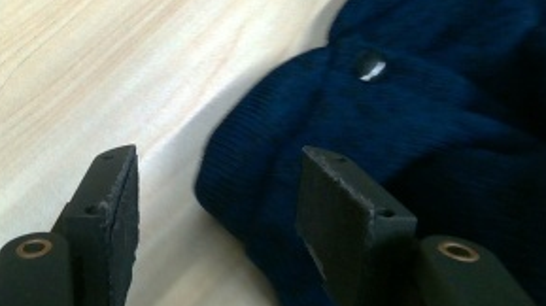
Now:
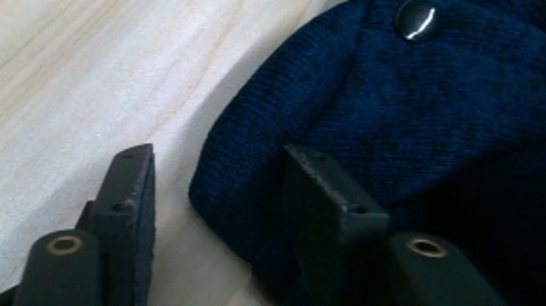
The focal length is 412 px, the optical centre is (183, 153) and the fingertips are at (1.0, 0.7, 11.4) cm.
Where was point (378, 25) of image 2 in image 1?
[340, 68]
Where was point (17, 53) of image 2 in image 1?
[64, 75]
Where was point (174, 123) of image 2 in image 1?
[174, 133]
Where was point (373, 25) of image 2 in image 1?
[336, 68]
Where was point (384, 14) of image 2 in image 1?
[345, 60]
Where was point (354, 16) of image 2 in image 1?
[322, 59]
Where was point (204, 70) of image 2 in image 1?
[201, 94]
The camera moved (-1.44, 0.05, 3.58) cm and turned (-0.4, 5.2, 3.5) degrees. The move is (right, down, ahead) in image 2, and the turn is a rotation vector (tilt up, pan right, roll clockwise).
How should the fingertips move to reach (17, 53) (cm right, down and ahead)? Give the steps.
Match in image 1: (64, 75)
Lens distortion: small
Corrected for the turn = (64, 75) rotated by (0.4, -5.2, -3.5) degrees = (17, 78)
Parallax in y = 78 - 53 = 25 px
Pixels from centre = 78 - 153 = -75 px
Depth = (focal length * move down - pixels from centre * move ahead) / parallax = (412 * 0.05 - (-75) * 3.58) / 25 = (20.6 - (-268.5)) / 25 = 289.1 / 25 = 11.6 cm
Right of the camera = (x - centre x) * depth / focal length = (17 - 183) * 11.6 / 412 = -4.7 cm
Down from the camera = (y - centre y) * depth / focal length = (53 - 153) * 11.6 / 412 = -2.8 cm
From the fingertips = (right, down, depth) - fingertips = (-4.7, -2.8, 11.6) - (1.0, 0.7, 11.4) = (-5.7, -3.5, 0.2) cm
Would closing now pinch that exact spot? no
